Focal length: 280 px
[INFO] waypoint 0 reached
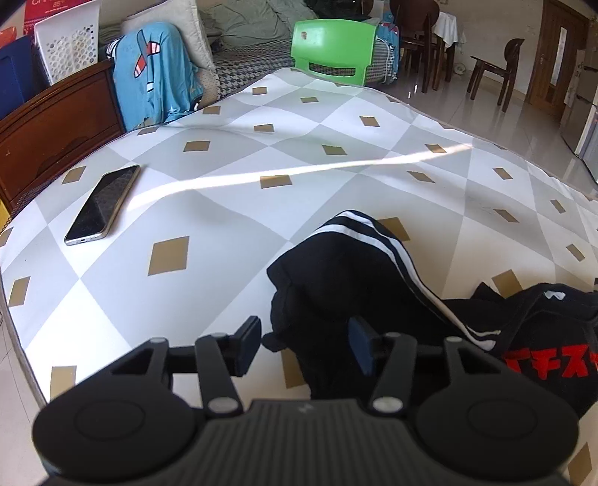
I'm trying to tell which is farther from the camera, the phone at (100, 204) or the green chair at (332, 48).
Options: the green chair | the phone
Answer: the green chair
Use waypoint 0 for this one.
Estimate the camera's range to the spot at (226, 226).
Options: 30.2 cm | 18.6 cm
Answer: 30.2 cm
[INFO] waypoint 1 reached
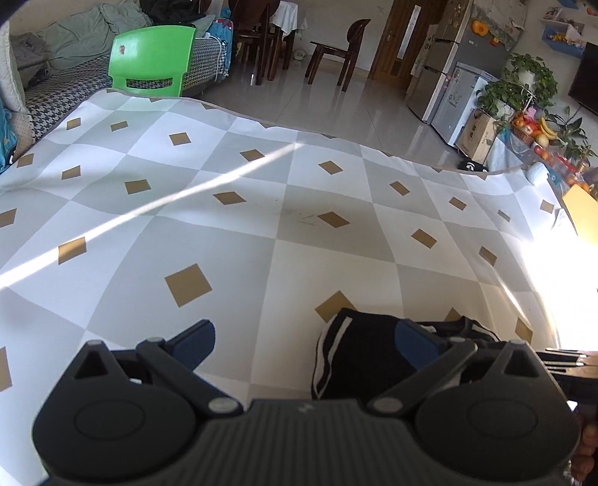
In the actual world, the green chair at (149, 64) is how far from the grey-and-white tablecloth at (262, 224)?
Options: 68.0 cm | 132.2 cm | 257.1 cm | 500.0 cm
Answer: 68.0 cm
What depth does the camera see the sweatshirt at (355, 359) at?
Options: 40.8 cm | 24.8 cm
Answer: 24.8 cm
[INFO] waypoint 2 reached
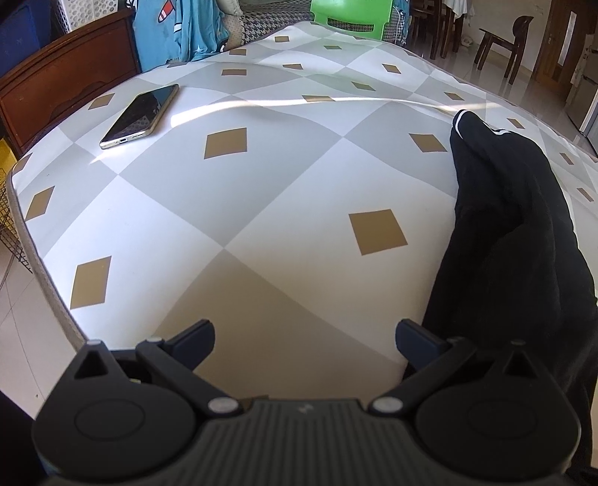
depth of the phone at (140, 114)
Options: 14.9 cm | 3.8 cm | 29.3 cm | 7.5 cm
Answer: 29.3 cm
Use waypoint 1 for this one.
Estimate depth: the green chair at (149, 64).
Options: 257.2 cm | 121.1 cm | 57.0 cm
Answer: 57.0 cm
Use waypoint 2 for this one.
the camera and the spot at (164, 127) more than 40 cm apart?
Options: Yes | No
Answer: No
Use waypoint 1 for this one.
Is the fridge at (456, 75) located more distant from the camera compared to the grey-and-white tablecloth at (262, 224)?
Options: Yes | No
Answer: Yes
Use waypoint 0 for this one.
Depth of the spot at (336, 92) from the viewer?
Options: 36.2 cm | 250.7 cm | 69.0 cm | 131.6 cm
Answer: 69.0 cm
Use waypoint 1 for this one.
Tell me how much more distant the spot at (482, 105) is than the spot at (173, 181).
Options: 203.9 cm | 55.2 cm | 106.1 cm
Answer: 106.1 cm
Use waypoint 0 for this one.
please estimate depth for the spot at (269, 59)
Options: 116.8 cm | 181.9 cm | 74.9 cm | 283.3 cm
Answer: 74.9 cm
